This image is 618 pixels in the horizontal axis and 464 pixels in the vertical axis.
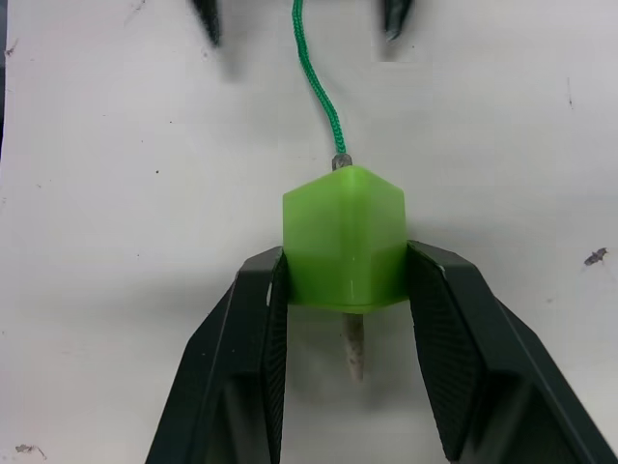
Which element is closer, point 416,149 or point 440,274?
point 440,274

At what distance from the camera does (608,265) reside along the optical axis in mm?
103

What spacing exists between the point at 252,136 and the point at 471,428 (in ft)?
0.286

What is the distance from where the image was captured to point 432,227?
103 millimetres

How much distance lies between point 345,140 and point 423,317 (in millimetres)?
53

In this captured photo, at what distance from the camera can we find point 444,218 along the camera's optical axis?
104 millimetres

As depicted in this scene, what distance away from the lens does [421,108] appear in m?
0.110

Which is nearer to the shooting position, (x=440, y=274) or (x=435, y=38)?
(x=440, y=274)

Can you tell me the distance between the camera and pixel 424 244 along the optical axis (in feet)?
0.307

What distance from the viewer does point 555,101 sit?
0.111 m

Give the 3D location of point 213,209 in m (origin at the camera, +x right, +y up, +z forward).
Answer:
(-0.026, 0.005, 0.105)

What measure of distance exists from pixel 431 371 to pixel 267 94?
85 mm

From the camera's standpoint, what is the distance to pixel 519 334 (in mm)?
62

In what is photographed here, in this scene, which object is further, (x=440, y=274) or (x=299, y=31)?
(x=299, y=31)

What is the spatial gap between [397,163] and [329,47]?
4.1cm

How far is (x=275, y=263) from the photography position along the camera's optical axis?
83 millimetres

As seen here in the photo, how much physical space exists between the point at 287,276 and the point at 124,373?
0.051 m

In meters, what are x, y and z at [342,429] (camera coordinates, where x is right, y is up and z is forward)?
(0.008, -0.046, 0.086)

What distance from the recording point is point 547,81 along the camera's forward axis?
112mm

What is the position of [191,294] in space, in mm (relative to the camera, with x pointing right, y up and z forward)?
(-31, -18, 101)

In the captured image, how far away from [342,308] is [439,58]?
8.3 cm
